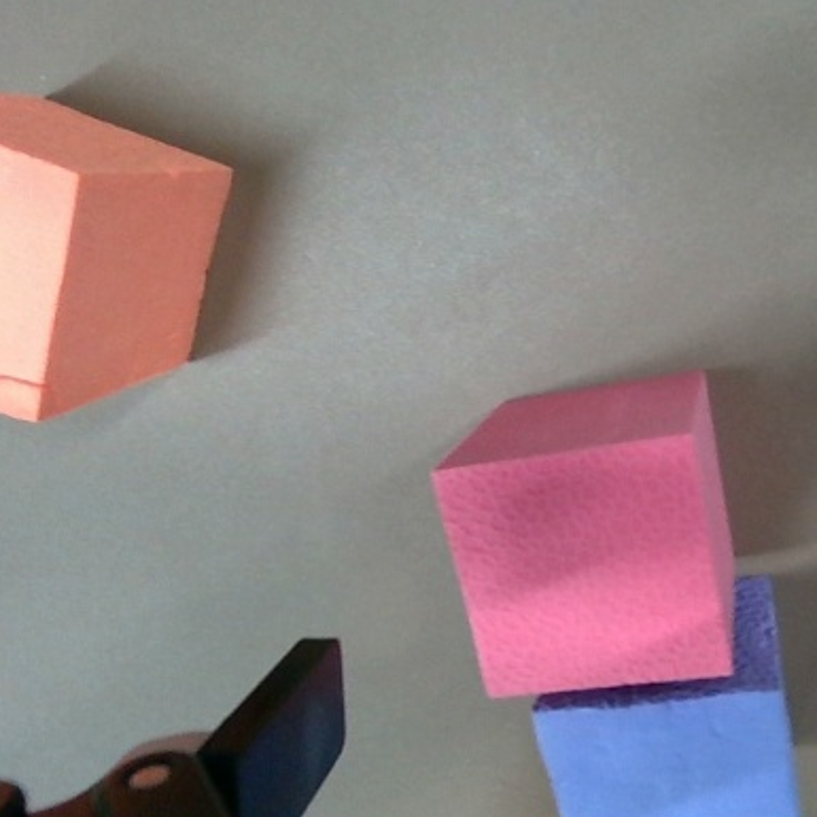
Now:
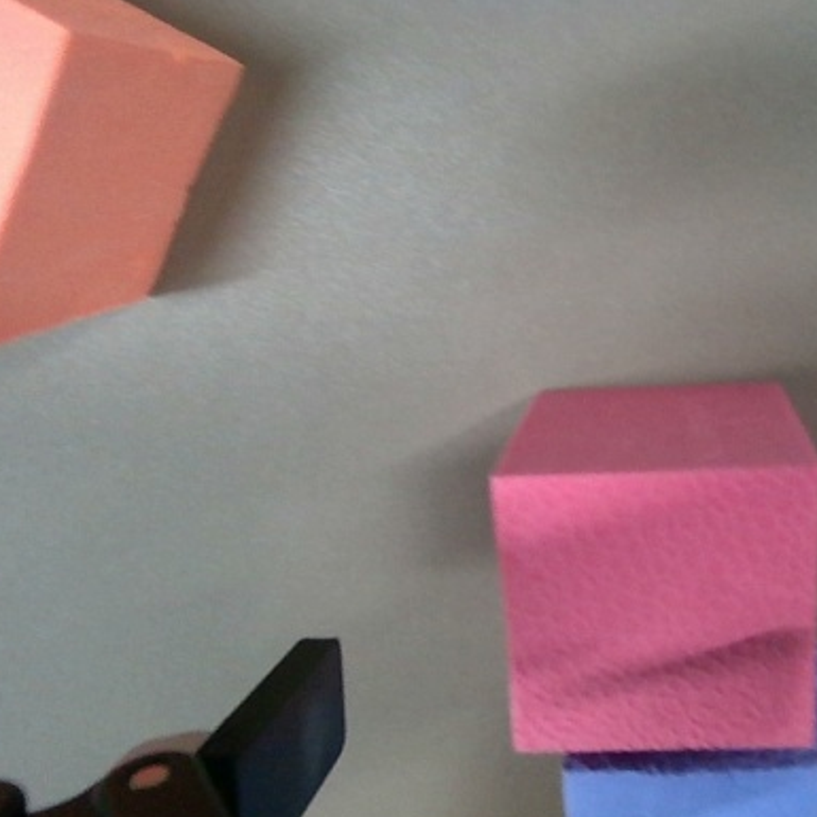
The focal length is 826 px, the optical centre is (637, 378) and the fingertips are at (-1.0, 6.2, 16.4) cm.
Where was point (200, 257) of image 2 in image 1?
[223, 325]
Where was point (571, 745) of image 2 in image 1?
[531, 688]
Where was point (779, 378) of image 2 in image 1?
[707, 369]
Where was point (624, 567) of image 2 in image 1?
[546, 535]
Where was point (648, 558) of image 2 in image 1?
[564, 525]
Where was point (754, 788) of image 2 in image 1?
[689, 715]
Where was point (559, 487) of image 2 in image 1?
[482, 474]
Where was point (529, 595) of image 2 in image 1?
[474, 565]
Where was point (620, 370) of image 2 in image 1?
[570, 376]
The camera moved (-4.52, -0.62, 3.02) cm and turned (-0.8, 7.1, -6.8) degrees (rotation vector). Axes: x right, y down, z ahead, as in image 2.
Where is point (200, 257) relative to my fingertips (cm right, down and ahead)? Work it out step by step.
Match in image 1: (223, 325)
Lens distortion: small
Without the rotation = (223, 325) rotated by (0.8, -7.1, 6.8) degrees = (96, 250)
Parallax in x = 96 - 200 = -104 px
Pixels from centre = 96 - 637 = -541 px
Depth = (focal length × move right - pixels from centre × move ahead) / parallax = (826 × (-4.52) - (-541) × 3.02) / (-104) = (-3733.52 - (-1633.82)) / (-104) = -2099.7 / (-104) = 20.2 cm
Right of the camera = (x - centre x) × depth / focal length = (200 - 637) × 20.2 / 826 = -10.7 cm
Down from the camera = (y - centre y) × depth / focal length = (257 - 378) × 20.2 / 826 = -3.0 cm
From the fingertips = (right, down, depth) - fingertips = (-10.7, -3.0, 20.2) - (-1.0, 6.2, 16.4) = (-9.7, -9.2, 3.8) cm
Would the fingertips close on that exact spot? no
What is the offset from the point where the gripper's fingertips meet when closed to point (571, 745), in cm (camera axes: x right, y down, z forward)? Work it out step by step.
Match in image 1: (531, 688)
Lens distortion: small
Without the rotation = (531, 688) rotated by (0.8, -7.1, 6.8) degrees = (389, 662)
Parallax in x = 389 - 571 = -182 px
Pixels from centre = 389 - 637 = -248 px
Depth = (focal length × move right - pixels from centre × move ahead) / parallax = (826 × (-4.52) - (-248) × 3.02) / (-182) = (-3733.52 - (-748.96)) / (-182) = -2984.56 / (-182) = 16.4 cm
Right of the camera = (x - centre x) × depth / focal length = (571 - 637) × 16.4 / 826 = -1.3 cm
Down from the camera = (y - centre y) × depth / focal length = (745 - 378) × 16.4 / 826 = 7.3 cm
From the fingertips = (right, down, depth) - fingertips = (-1.3, 7.3, 16.4) - (-1.0, 6.2, 16.4) = (-0.3, 1.1, 0.0) cm
Would the fingertips close on that exact spot? maybe
